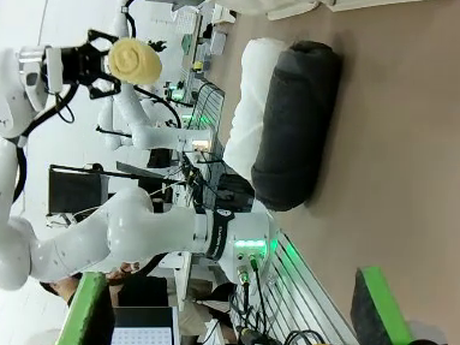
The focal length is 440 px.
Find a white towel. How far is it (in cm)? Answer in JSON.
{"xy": [250, 101], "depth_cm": 66.3}
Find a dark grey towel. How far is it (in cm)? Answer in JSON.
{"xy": [294, 120], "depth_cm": 50.5}
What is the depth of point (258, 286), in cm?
101.0
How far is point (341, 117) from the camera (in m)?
0.501
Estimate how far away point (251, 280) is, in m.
1.068
